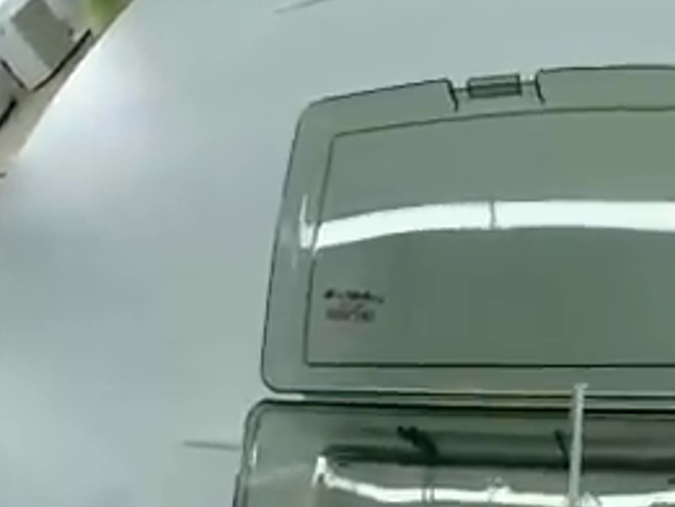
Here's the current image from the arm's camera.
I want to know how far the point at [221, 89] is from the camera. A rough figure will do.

18 in, roughly.

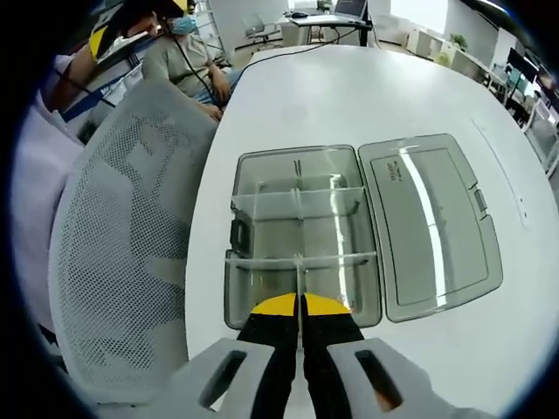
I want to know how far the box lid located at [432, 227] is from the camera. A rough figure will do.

5 in, roughly.

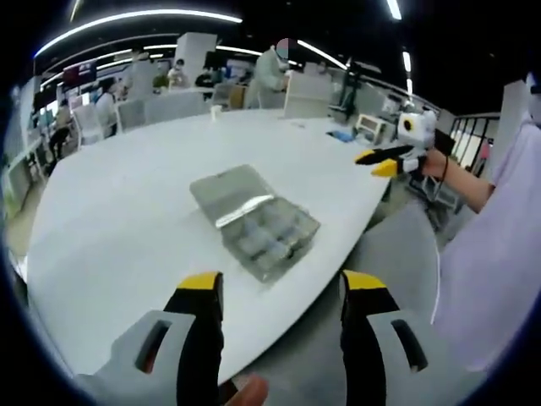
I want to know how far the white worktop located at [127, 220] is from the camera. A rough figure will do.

12 in, roughly.

